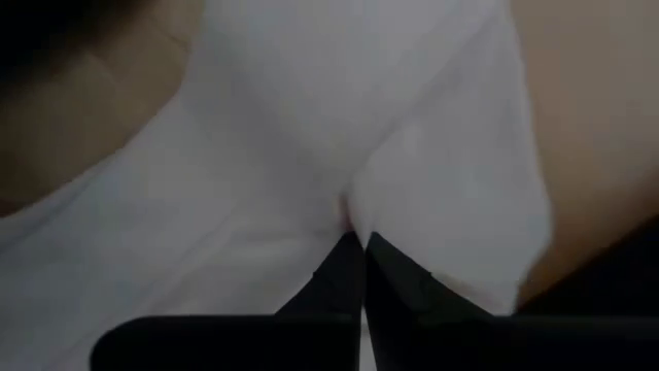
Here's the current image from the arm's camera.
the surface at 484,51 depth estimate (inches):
4
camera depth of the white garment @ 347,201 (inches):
5
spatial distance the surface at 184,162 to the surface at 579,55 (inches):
6
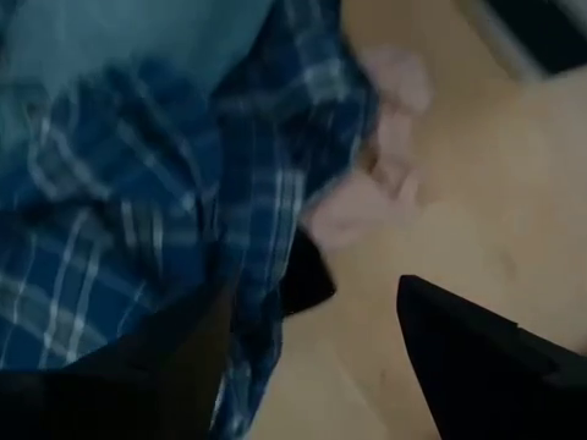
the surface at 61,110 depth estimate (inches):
8
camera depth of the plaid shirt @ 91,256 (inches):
8
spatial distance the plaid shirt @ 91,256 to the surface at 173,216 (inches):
2
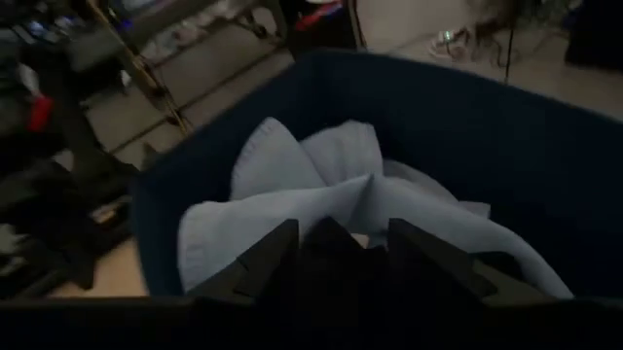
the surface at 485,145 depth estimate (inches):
11
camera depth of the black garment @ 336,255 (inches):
9
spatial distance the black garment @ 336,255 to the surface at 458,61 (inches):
78
